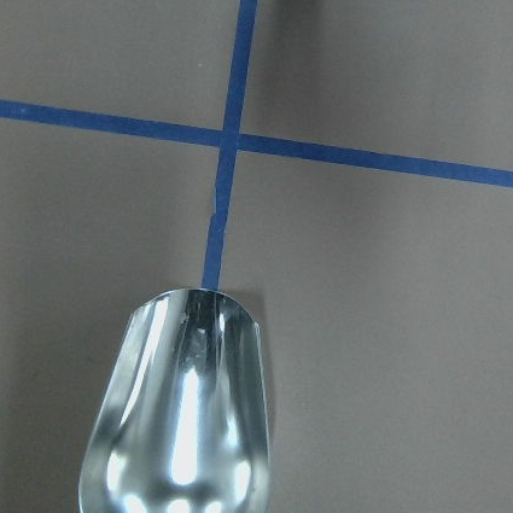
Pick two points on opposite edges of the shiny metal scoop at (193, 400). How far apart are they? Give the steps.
Real size: about 8.9 cm
Edges: (103, 400), (266, 400)
Size in pixels = 266 - 103 = 163 px
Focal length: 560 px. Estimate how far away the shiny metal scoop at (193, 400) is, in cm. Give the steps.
Distance from the camera = focal length * real size / size in pixels = 560 * 8.9 / 163 = 30.6 cm
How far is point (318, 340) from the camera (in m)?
0.33
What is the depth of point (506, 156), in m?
0.34
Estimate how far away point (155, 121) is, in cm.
32.5
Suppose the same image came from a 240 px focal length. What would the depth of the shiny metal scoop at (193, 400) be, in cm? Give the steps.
Distance from the camera = focal length * real size / size in pixels = 240 * 8.9 / 163 = 13.1 cm
